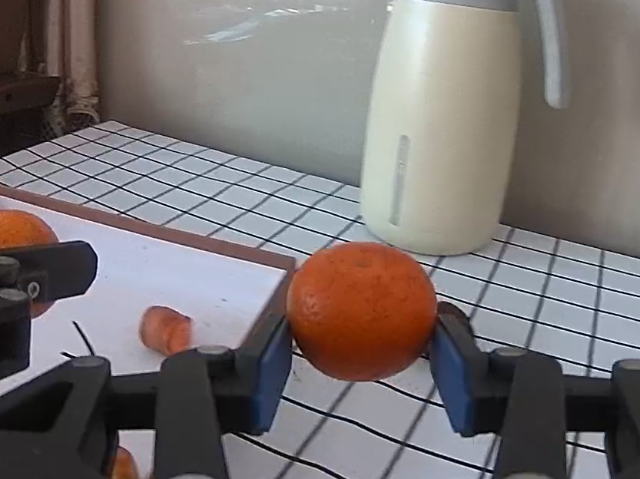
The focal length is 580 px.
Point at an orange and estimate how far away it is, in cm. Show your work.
Location: (360, 302)
Opposite edges: (286, 311), (436, 311)
Apparent span = 436 − 286 = 150 px
Physical span ≈ 3.7 cm
Distance from the camera = focal length × physical span / apparent span = 580 × 3.7 / 150 = 14.3 cm
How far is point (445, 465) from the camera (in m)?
0.29
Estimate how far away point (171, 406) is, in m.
0.08
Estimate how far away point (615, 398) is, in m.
0.08
